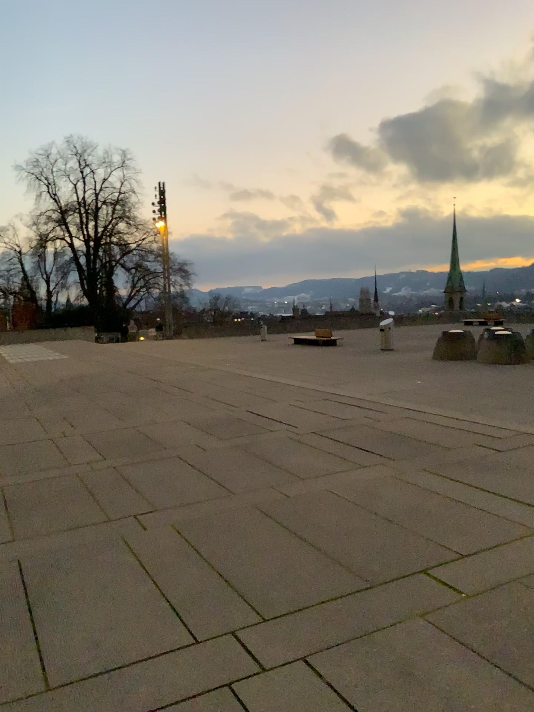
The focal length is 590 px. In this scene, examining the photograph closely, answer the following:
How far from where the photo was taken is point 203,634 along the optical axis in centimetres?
315

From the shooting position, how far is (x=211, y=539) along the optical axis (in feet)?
14.5

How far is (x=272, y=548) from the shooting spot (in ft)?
13.8

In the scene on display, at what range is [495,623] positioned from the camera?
312cm

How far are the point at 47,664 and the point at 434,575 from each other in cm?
225

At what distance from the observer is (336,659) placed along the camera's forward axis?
2875 mm

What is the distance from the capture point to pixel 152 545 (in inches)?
172

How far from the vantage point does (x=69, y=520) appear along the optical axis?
16.0ft

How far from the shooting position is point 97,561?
411 centimetres

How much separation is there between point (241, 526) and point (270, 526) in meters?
0.22

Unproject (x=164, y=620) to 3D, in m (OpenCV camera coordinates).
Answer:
(-0.57, 1.52, 3.32)

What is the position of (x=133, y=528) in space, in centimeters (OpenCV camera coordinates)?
(-105, 143, 469)

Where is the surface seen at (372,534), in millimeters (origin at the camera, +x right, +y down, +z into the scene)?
(781, 1359, 4328)

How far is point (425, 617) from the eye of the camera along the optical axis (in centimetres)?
320
